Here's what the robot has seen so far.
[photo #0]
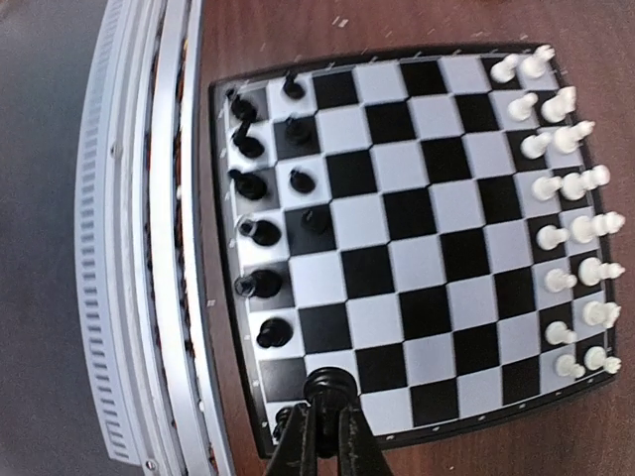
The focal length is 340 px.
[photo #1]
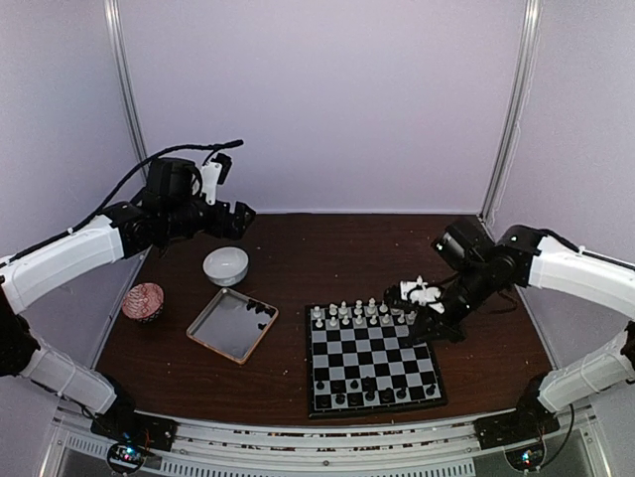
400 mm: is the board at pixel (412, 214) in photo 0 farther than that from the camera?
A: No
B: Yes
A: No
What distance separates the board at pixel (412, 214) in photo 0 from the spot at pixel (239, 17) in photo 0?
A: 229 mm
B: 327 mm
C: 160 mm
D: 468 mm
A: 229 mm
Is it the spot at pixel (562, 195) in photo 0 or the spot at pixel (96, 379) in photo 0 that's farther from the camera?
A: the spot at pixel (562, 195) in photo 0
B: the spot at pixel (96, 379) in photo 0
B: the spot at pixel (96, 379) in photo 0
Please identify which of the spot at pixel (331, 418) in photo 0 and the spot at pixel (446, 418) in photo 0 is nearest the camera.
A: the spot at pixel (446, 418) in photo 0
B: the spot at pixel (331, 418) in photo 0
B: the spot at pixel (331, 418) in photo 0
